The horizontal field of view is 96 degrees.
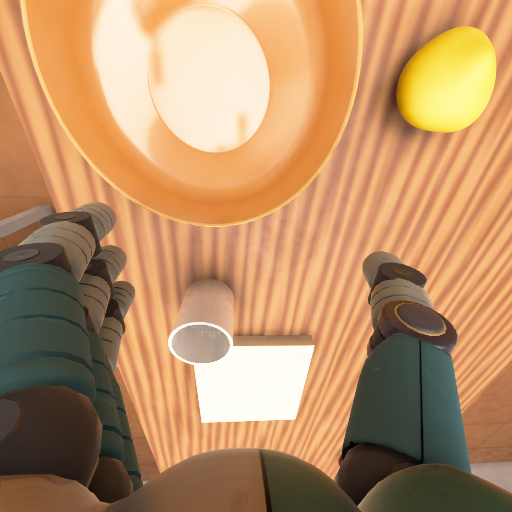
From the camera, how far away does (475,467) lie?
9.228 ft

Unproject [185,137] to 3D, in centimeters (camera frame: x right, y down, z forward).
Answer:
(-7.8, -13.2, 25.3)

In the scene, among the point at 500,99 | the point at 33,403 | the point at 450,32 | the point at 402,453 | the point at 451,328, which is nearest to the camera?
the point at 33,403

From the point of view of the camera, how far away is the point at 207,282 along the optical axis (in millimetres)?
345

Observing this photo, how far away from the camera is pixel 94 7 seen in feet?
0.622

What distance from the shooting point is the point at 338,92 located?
20.8 centimetres

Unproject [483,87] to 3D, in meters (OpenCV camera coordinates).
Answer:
(0.199, -0.147, 0.200)

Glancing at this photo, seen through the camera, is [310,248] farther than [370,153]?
Yes

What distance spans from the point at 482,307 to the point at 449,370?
46.9 cm

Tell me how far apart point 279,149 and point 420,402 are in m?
0.246

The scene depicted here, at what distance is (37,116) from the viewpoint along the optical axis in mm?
242

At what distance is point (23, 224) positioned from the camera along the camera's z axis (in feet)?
2.919

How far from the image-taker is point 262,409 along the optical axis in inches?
20.09

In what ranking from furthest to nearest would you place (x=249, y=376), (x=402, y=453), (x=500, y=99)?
(x=249, y=376), (x=500, y=99), (x=402, y=453)

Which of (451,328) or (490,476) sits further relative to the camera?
(490,476)

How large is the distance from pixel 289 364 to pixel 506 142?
0.451 meters

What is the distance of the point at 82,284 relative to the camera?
142mm

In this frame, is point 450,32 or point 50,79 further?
point 450,32

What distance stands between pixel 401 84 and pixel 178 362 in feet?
1.748

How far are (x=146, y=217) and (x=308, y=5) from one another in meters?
0.273

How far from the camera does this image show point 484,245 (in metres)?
0.355

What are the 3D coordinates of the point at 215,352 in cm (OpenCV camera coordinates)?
(-5.7, 13.7, 32.3)

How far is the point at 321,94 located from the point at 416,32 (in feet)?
0.371
